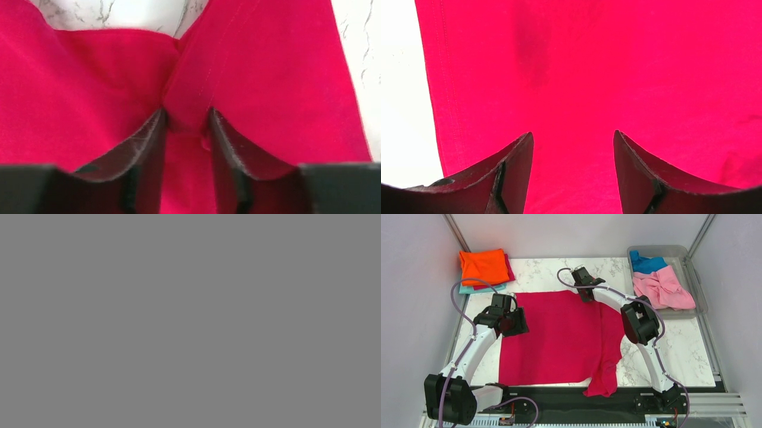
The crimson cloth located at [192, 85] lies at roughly 14.9 cm from the camera.
